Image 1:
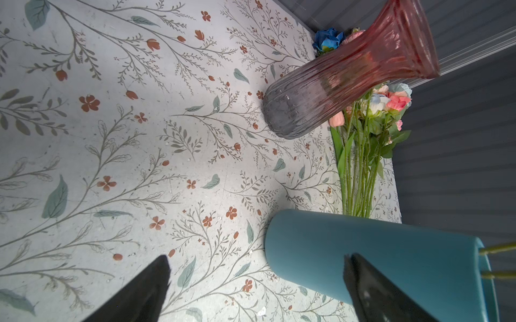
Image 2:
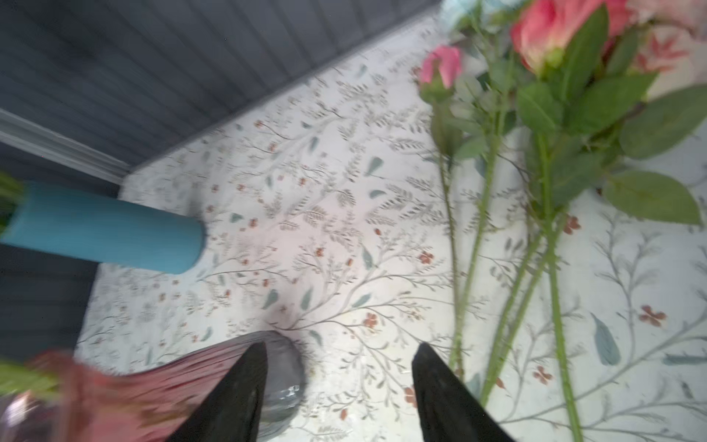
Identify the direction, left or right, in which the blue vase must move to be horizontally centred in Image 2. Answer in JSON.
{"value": "right"}
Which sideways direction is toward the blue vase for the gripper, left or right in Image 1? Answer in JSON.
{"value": "right"}
